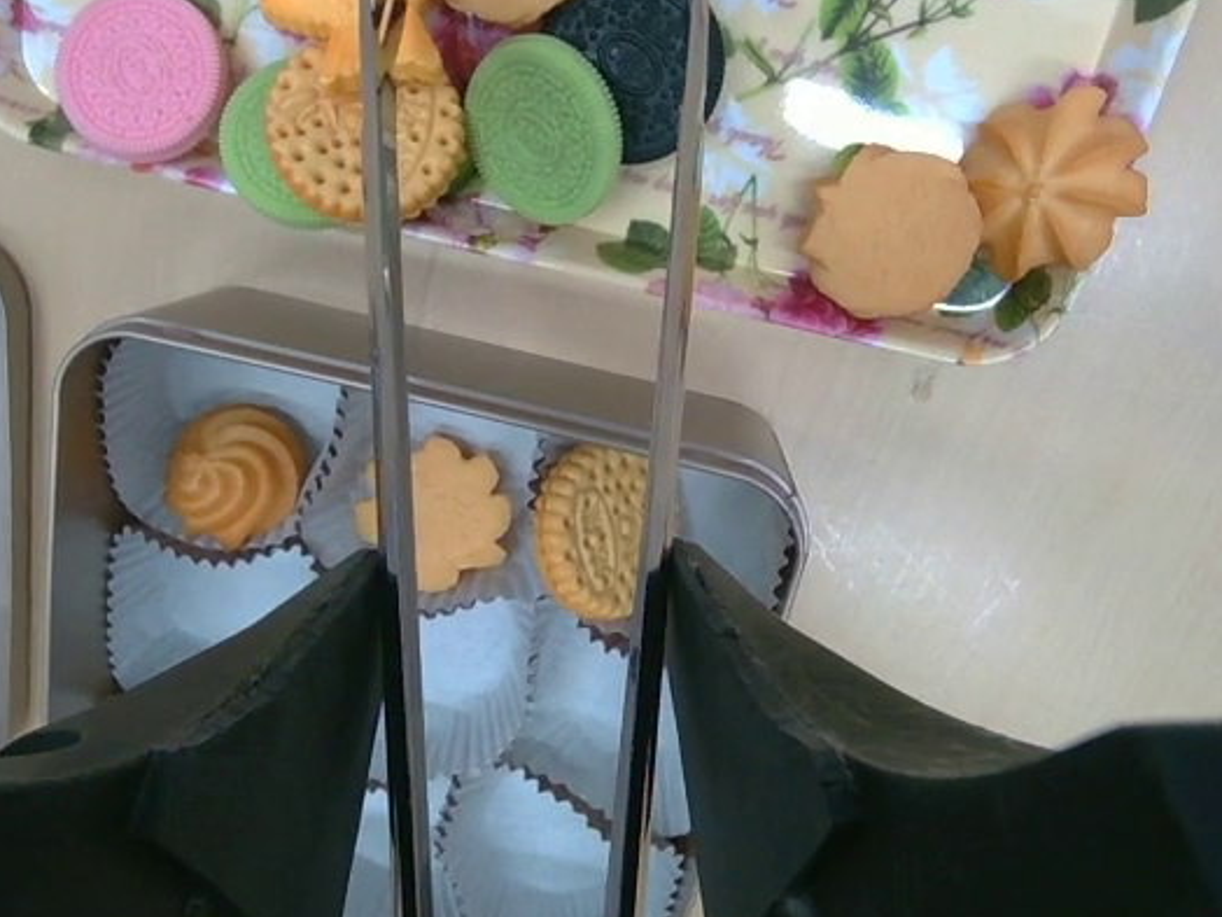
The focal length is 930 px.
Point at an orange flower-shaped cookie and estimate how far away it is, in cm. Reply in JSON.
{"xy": [1050, 171], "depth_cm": 21.1}
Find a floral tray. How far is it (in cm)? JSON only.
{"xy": [889, 8], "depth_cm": 22.1}
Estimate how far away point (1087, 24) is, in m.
0.218
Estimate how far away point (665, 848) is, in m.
0.277
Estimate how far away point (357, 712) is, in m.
0.117
